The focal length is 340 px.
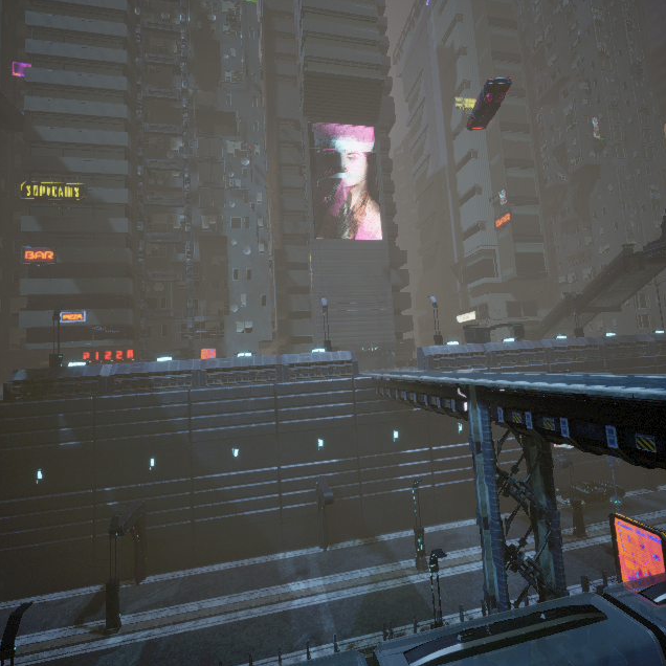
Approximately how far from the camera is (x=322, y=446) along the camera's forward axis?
25.2 meters

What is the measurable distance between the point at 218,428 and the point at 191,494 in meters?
4.70

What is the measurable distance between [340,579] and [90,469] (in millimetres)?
17644

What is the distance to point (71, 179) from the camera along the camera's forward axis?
3267 centimetres

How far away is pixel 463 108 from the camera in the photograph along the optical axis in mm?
54296

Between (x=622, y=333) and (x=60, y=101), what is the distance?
7744cm

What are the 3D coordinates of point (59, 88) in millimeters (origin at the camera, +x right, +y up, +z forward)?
(-27216, 24283, 33267)

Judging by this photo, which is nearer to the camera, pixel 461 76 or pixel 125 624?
pixel 125 624

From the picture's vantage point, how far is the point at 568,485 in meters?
29.2

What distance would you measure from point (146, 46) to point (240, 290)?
3001 centimetres

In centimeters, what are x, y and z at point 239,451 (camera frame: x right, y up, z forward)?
(-675, -854, 2407)

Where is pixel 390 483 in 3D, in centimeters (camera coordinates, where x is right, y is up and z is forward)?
(438, -1158, 2583)

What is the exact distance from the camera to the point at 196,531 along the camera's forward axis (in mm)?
22822

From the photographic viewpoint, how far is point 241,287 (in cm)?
3749

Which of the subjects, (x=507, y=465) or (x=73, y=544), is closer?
(x=73, y=544)

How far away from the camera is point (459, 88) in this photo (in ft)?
186

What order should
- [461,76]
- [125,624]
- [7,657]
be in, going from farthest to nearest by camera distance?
[461,76]
[125,624]
[7,657]

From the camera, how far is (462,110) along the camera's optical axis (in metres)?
55.6

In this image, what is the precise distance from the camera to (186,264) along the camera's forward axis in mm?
34585

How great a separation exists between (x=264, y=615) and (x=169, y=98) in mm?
46521

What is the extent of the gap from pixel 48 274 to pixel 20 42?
2640 cm

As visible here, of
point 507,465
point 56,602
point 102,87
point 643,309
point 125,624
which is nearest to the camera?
point 125,624

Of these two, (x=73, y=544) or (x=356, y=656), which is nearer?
(x=356, y=656)
